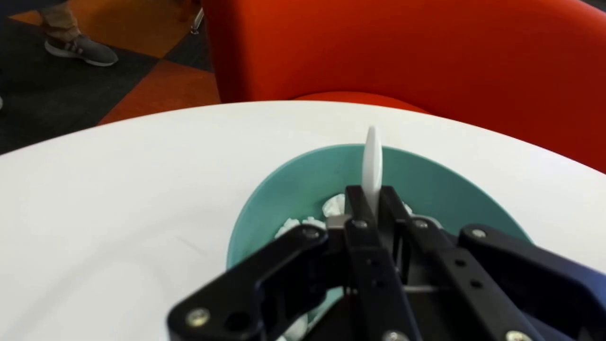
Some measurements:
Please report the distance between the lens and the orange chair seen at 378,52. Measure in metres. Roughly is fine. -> Roughly 0.88 m.
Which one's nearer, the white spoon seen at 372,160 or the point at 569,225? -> The white spoon seen at 372,160 is closer.
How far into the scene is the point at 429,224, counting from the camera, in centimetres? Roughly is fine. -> 13 cm or so.
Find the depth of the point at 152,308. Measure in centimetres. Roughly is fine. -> Estimated at 21 cm.
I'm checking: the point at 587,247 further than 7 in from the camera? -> yes
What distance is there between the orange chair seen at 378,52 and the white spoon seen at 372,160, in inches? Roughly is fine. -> It's about 31 in.
